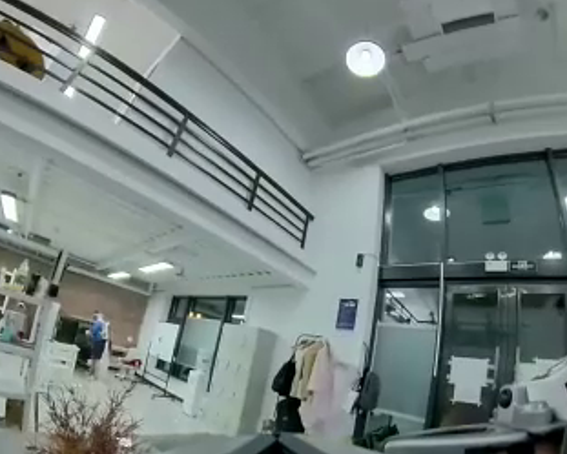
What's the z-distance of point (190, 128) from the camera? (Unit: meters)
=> 2.89 m
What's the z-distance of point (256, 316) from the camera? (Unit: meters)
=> 3.69 m
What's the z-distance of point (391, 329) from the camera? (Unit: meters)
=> 2.90 m
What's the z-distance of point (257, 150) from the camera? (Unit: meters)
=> 3.53 m
